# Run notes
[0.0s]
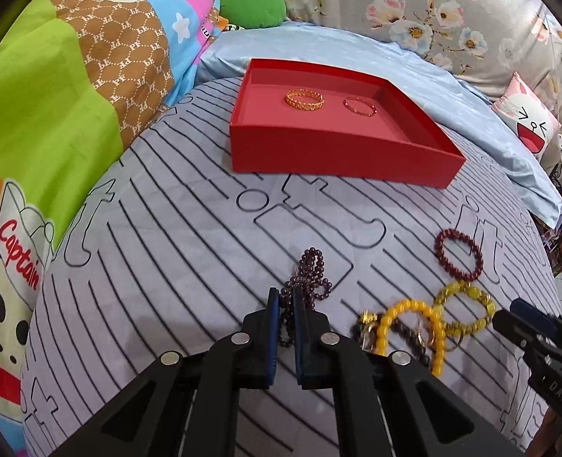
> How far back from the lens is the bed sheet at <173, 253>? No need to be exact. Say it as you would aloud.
Fifteen centimetres
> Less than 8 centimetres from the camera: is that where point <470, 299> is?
No
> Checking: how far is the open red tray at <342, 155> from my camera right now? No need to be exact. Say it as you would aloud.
Nineteen centimetres
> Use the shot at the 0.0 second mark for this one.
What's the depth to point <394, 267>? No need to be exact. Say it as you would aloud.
Sixteen centimetres
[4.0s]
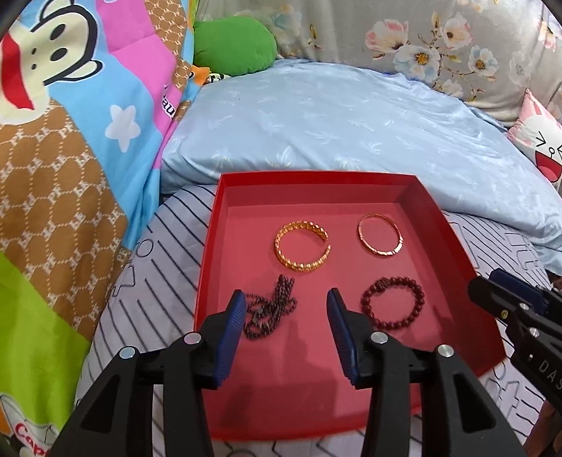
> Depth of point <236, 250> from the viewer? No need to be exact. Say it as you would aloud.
Twenty-three centimetres
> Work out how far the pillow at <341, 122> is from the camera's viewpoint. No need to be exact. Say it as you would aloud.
Thirty-eight centimetres
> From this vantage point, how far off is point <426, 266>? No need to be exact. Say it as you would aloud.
Twenty-two centimetres
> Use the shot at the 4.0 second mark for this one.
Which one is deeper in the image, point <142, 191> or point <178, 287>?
Point <142, 191>
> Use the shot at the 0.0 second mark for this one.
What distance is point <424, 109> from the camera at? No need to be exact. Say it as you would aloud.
Thirty-four centimetres
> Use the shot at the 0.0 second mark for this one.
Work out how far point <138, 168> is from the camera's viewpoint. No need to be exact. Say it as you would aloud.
Nineteen centimetres
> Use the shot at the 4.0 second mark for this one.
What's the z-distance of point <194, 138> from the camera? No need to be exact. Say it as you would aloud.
Thirty-two centimetres
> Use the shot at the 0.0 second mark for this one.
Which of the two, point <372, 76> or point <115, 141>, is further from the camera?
Point <372, 76>
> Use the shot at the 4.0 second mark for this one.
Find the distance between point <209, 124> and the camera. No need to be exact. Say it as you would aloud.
Thirty-five centimetres
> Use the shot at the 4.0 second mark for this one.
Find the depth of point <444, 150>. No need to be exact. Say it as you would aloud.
Thirty-five centimetres
